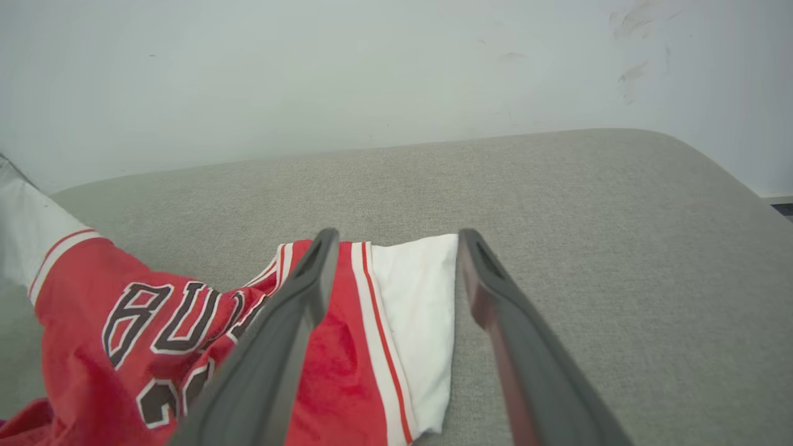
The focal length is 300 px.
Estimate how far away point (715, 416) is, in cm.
15.4
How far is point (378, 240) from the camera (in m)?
0.29
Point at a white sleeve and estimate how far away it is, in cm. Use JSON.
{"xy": [411, 265], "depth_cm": 24.3}
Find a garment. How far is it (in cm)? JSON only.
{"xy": [139, 307], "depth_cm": 17.3}
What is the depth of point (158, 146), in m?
0.67
